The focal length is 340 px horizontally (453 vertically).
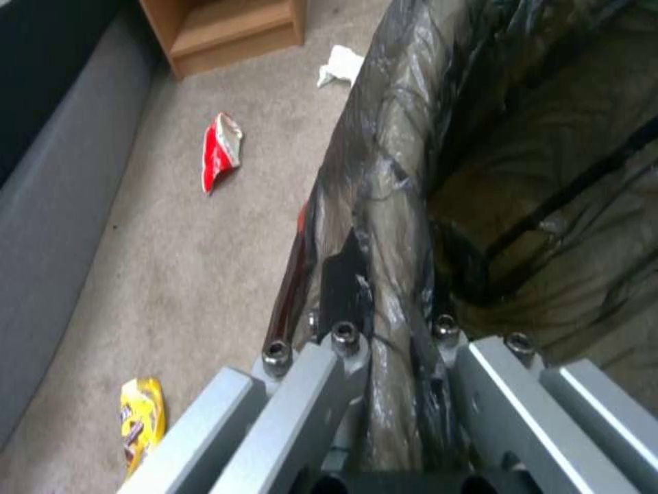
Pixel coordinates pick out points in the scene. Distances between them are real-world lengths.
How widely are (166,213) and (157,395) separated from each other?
34.2cm

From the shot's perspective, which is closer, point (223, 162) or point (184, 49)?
point (223, 162)

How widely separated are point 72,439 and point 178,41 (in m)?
0.830

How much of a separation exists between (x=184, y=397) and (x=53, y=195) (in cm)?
41.7

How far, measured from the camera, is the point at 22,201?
1.960 feet

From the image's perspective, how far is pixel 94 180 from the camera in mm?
773

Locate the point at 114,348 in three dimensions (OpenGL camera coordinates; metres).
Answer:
(-0.401, -0.132, -0.632)

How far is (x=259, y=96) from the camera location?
90.2cm

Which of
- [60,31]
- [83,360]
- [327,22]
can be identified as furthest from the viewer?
[327,22]

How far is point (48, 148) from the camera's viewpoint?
2.152 ft

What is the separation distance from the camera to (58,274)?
666 mm

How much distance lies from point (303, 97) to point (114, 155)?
486 mm

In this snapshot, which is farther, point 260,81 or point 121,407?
point 260,81

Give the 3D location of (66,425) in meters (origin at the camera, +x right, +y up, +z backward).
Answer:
(-0.450, -0.220, -0.579)

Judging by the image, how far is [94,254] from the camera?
0.763 meters

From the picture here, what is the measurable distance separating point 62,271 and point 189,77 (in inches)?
22.41

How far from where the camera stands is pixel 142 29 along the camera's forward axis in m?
1.007

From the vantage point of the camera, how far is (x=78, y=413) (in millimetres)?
584

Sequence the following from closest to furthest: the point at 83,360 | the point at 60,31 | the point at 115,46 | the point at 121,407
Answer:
the point at 121,407
the point at 83,360
the point at 60,31
the point at 115,46

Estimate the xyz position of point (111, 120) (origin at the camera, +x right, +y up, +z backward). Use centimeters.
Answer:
(-54.4, 25.1, -84.4)

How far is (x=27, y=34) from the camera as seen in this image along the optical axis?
0.635 m

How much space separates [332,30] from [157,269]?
2.223 ft

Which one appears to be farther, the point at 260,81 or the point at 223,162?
the point at 260,81
